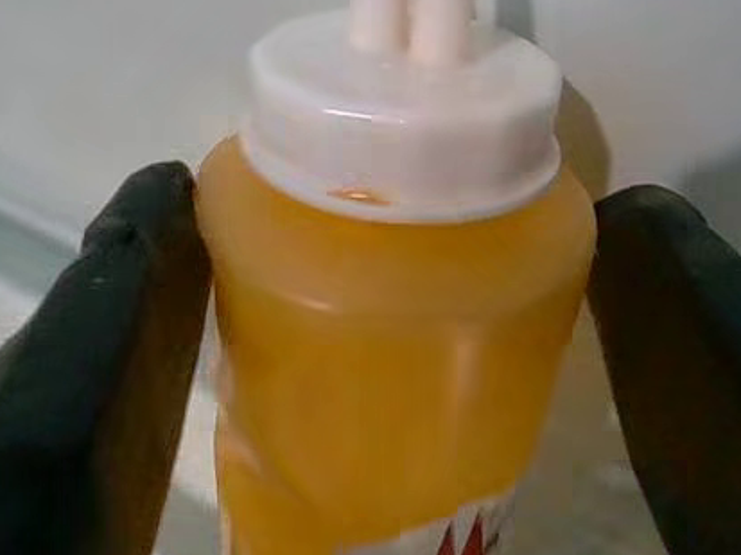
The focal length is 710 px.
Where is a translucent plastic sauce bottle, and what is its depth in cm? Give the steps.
Position in the image: (397, 220)
Edge pixels: (214, 257), (592, 230)
Size in pixels = √((592 - 214)² + (257 - 230)²) = 379 px
Real size ≈ 4.1 cm
Distance from the camera = focal length × real size / size in pixels = 710 × 4.1 / 379 = 7.7 cm
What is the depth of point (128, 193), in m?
0.09
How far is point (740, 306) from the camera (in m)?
0.07
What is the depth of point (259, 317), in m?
0.07
